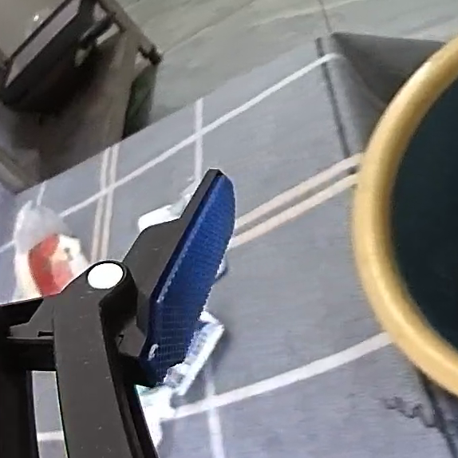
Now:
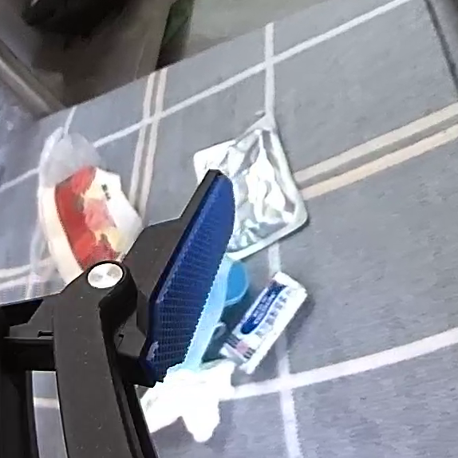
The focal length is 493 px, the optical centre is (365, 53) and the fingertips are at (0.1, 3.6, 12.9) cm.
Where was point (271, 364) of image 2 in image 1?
[200, 387]
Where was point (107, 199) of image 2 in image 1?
[70, 259]
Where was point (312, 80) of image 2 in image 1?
[231, 147]
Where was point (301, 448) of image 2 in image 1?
[225, 456]
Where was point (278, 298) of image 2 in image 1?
[201, 333]
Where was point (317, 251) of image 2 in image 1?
[232, 293]
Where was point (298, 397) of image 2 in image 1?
[221, 414]
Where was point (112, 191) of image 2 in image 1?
[73, 252]
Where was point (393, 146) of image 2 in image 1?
[292, 201]
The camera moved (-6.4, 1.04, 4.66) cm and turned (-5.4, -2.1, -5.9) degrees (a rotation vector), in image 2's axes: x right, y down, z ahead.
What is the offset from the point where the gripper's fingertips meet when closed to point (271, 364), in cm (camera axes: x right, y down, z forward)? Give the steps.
Same point in image 1: (200, 387)
Lens distortion: too large to triangulate
Estimated depth ≈ 22.0 cm
Right of the camera ≈ -4.9 cm
Down from the camera ≈ 16.5 cm
From the fingertips = (right, down, depth) − fingertips = (-4.9, 16.5, 22.0) − (0.1, 3.6, 12.9) = (-5.0, 12.9, 9.1) cm
Between the fingers? no
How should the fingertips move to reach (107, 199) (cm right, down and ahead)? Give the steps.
Same point in image 1: (70, 259)
Lens distortion: too large to triangulate
Estimated depth ≈ 30.7 cm
Right of the camera ≈ -18.5 cm
Down from the camera ≈ 10.4 cm
From the fingertips = (right, down, depth) − fingertips = (-18.5, 10.4, 30.7) − (0.1, 3.6, 12.9) = (-18.6, 6.8, 17.8) cm
Between the fingers? no
